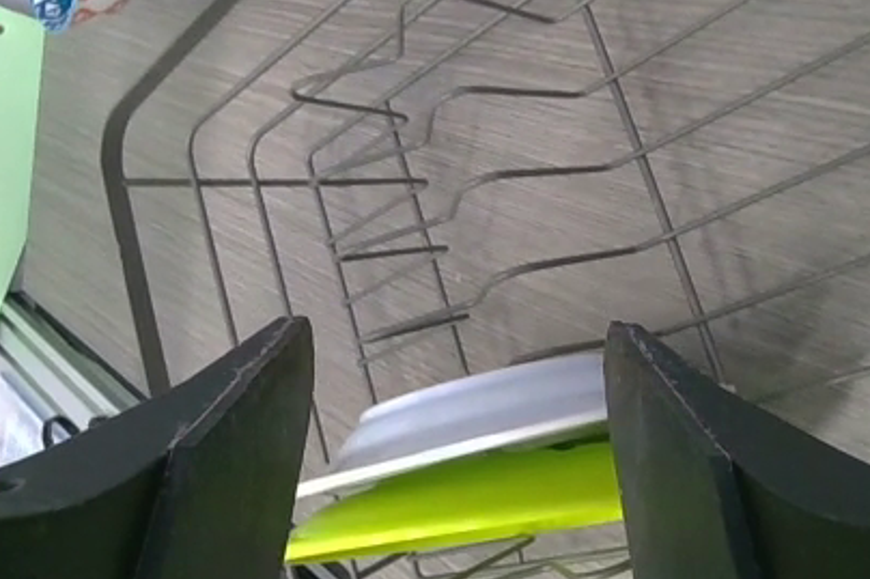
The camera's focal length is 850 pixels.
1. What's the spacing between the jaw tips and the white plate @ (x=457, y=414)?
Looks like 76 mm.
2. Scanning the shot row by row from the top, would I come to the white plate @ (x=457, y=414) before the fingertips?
No.
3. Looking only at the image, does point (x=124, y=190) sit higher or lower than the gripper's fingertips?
In the image, point (x=124, y=190) appears higher than the gripper's fingertips.
